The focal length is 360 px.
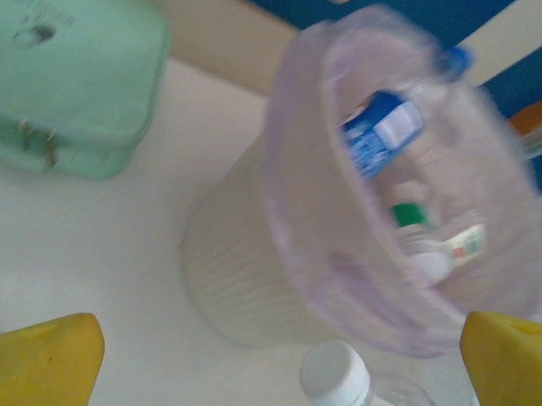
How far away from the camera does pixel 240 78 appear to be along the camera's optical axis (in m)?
0.639

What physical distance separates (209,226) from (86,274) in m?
0.139

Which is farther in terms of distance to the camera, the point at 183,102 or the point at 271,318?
the point at 183,102

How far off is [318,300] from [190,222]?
255mm

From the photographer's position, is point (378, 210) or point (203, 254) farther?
point (203, 254)

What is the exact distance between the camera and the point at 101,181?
0.424 m

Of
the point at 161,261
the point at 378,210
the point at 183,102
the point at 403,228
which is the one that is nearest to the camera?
the point at 378,210

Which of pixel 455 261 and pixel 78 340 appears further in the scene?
pixel 455 261

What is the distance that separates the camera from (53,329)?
0.270 ft

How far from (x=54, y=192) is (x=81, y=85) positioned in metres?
0.121

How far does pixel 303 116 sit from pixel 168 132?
0.331 m

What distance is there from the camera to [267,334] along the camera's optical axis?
0.379 metres

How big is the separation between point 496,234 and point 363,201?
0.229 metres

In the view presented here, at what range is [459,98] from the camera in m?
0.345

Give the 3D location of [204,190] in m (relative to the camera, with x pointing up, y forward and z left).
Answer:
(0.017, 0.497, 0.092)

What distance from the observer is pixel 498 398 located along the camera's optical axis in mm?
79

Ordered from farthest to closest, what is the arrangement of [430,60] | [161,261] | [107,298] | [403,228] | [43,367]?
1. [161,261]
2. [107,298]
3. [430,60]
4. [403,228]
5. [43,367]

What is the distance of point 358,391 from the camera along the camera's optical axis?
0.174 meters

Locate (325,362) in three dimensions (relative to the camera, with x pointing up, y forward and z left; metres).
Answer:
(-0.082, 0.183, -0.028)

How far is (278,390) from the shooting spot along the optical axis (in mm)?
445

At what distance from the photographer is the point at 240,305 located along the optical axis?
35.9 centimetres

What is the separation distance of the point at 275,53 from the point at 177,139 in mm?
230

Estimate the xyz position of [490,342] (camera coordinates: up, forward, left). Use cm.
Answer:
(-3.2, 8.2, -5.1)
